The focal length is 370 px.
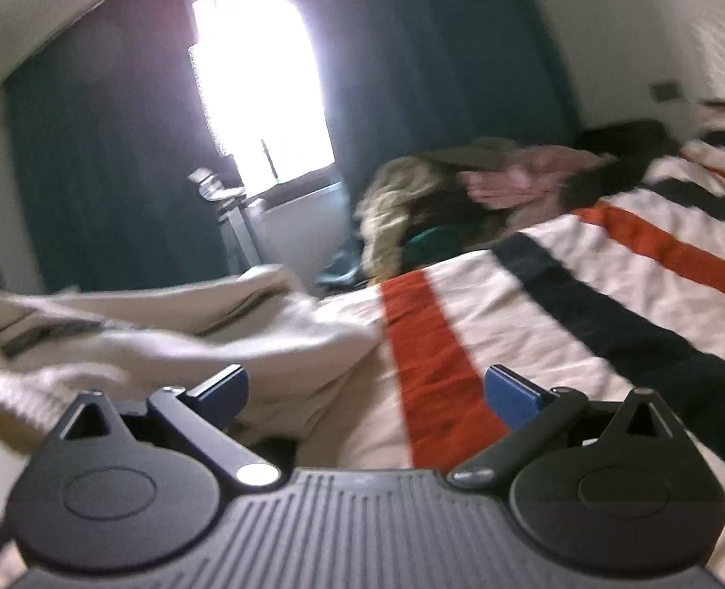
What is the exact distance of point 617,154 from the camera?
1.358 metres

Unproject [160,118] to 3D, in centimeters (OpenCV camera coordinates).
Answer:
(-100.7, -86.5, 150.0)

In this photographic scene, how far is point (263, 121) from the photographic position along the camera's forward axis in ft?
5.577

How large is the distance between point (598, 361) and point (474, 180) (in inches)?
44.47

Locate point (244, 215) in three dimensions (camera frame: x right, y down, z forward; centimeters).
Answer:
(-53.2, -35.1, 159.7)

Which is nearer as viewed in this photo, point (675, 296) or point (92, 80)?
point (675, 296)

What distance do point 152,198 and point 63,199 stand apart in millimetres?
633

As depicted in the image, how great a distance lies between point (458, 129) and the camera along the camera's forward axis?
1.614m

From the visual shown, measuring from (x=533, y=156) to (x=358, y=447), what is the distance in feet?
4.562

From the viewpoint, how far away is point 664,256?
40.3 centimetres

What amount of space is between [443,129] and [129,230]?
1.641m

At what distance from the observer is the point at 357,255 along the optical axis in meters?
1.587

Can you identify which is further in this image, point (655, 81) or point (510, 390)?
point (655, 81)

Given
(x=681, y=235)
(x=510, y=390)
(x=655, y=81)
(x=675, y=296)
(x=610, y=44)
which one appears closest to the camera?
(x=510, y=390)

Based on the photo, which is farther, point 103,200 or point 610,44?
point 103,200

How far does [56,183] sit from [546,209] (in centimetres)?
240.7

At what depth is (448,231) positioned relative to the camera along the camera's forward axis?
1.263 meters

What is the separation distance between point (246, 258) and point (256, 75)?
94.2cm

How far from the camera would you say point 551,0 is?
4.325 feet

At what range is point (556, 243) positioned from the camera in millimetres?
569

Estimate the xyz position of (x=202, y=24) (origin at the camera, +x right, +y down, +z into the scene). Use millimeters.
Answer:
(-853, -1411, 1444)

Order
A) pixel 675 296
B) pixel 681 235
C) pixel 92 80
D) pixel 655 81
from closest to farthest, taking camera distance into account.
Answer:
1. pixel 675 296
2. pixel 681 235
3. pixel 655 81
4. pixel 92 80

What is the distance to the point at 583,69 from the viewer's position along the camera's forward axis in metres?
1.427
